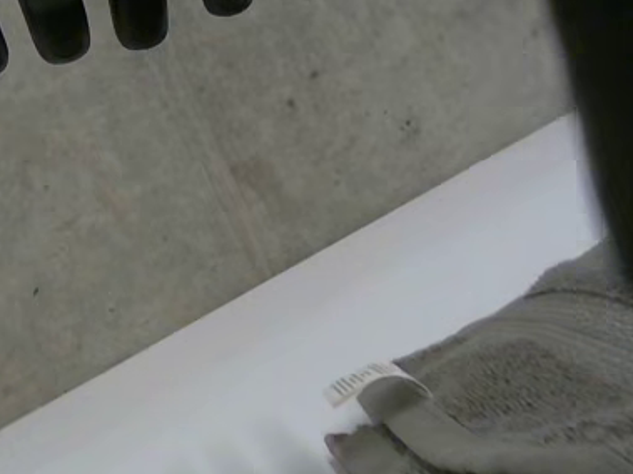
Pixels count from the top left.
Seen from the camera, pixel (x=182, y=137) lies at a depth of 63.6 cm.
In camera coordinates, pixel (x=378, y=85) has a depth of 71.1 cm.
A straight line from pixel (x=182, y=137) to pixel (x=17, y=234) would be 18.1 cm long.
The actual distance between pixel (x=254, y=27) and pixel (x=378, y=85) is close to 14.7 cm.
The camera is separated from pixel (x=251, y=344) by 51.3 cm.
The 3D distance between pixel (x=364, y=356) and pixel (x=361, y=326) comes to 5.1 cm.
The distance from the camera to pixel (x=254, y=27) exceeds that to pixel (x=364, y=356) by 25.1 cm.
